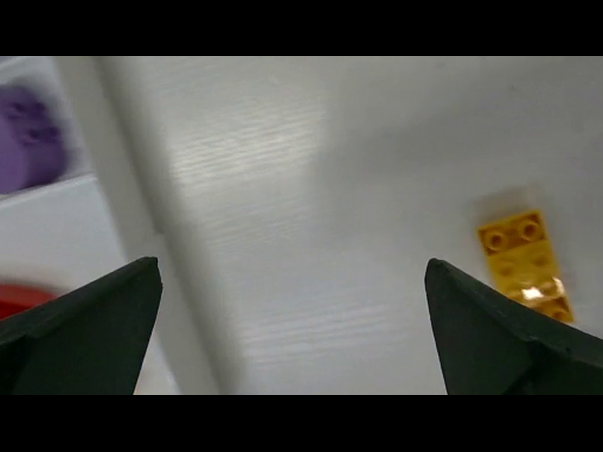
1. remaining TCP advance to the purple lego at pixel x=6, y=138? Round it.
11 cm
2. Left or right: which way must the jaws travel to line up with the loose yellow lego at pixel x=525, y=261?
right
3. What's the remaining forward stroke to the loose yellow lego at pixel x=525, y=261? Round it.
5 cm
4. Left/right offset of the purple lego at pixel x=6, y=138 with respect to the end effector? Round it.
left 16 cm
